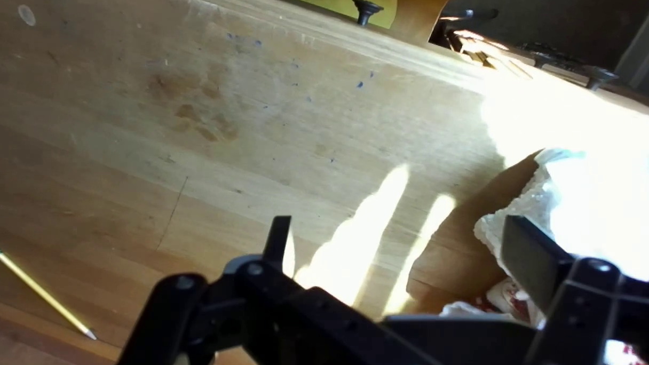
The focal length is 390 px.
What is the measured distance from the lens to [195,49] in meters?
0.323

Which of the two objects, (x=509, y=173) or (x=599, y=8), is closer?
(x=509, y=173)

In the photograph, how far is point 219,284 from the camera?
0.118 metres

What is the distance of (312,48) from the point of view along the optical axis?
0.300 metres

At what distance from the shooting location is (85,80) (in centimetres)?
35.7

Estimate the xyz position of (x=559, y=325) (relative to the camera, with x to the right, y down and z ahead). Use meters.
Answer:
(0.050, 0.030, 0.083)

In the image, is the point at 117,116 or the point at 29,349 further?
the point at 29,349

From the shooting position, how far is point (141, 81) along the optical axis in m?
0.346

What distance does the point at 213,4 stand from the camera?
0.997 ft

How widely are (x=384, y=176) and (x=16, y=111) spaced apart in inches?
14.37

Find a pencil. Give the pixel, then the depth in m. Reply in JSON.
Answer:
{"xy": [41, 292], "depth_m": 0.500}

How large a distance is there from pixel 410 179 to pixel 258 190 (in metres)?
0.139

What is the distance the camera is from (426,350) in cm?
8.4

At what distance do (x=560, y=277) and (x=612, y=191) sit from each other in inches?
6.10

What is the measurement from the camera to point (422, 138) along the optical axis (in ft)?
1.016

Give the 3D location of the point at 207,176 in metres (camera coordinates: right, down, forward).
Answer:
(-0.111, -0.006, 0.372)

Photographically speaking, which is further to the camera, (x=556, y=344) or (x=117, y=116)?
(x=117, y=116)

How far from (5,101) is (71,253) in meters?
0.177
